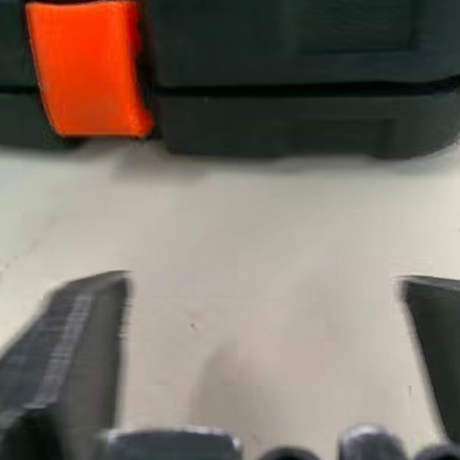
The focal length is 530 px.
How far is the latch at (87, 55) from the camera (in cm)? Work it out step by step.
Physical size ≈ 3.6 cm
Edge pixels: (81, 3), (97, 136)
Apparent size = √((97 − 81)² + (136 − 3)²) = 134 px
Depth = focal length × physical size / apparent size = 530 × 3.6 / 134 = 14.2 cm
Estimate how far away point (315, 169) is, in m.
0.172
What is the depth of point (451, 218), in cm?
15.8
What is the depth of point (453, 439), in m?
0.084
